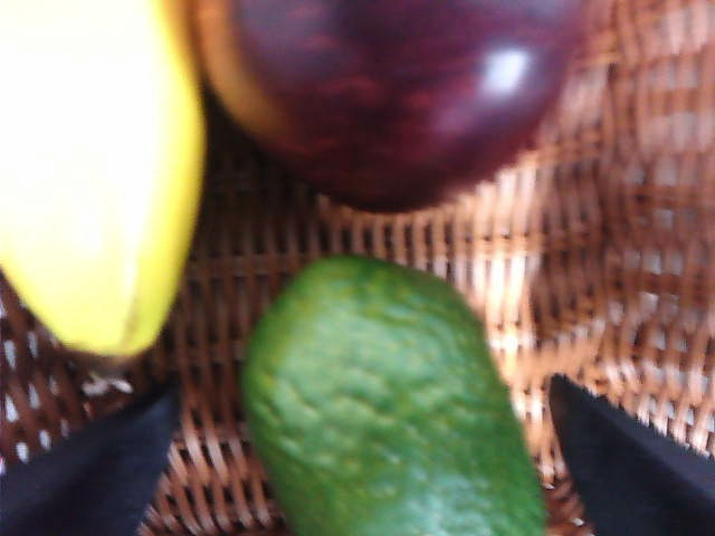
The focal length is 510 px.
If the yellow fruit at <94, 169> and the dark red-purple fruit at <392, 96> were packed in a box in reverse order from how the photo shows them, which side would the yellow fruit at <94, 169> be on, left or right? right
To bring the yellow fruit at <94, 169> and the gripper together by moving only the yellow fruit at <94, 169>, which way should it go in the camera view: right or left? right
